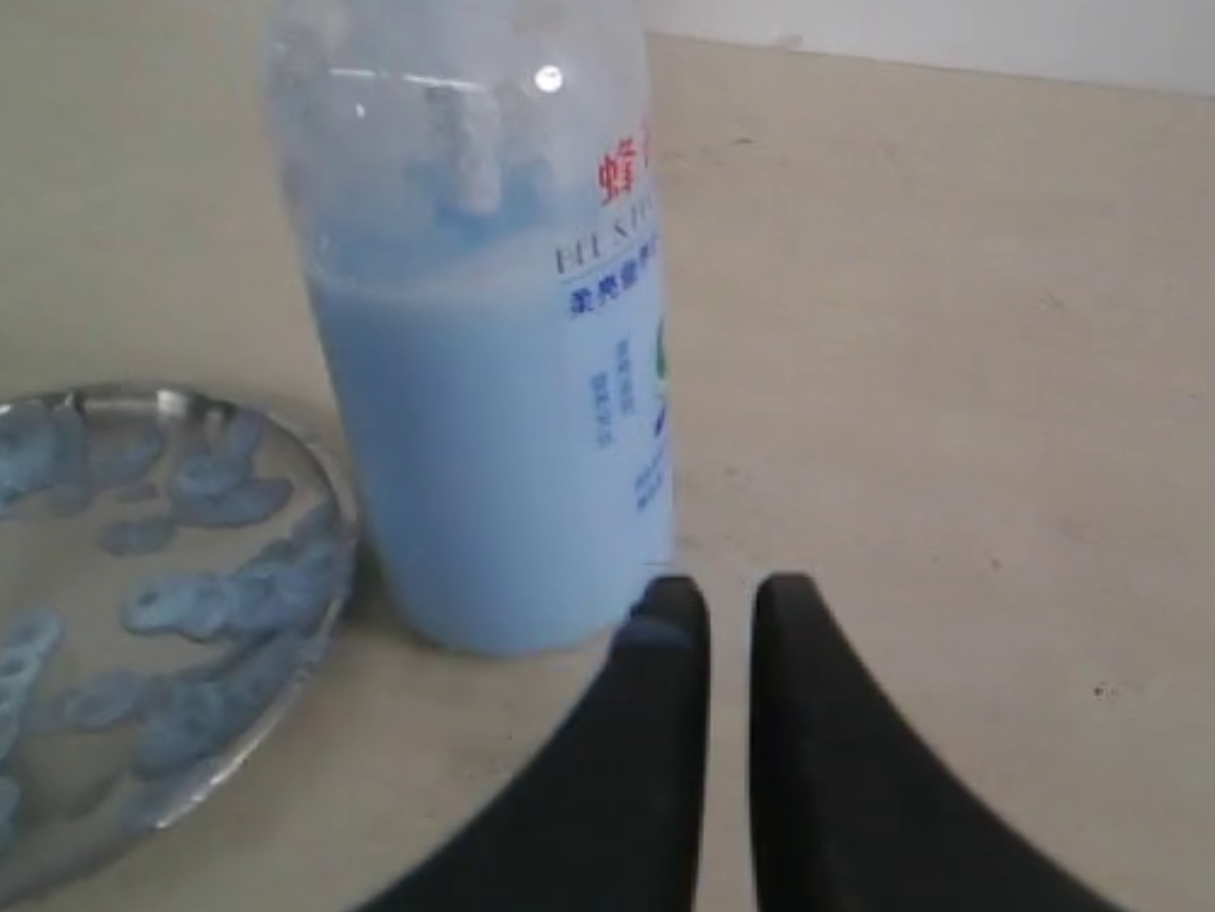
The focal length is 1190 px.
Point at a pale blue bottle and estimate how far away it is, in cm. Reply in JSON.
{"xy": [457, 73], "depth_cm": 23.9}
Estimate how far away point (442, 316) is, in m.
0.257
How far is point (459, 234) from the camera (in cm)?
24.8
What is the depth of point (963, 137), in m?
0.565
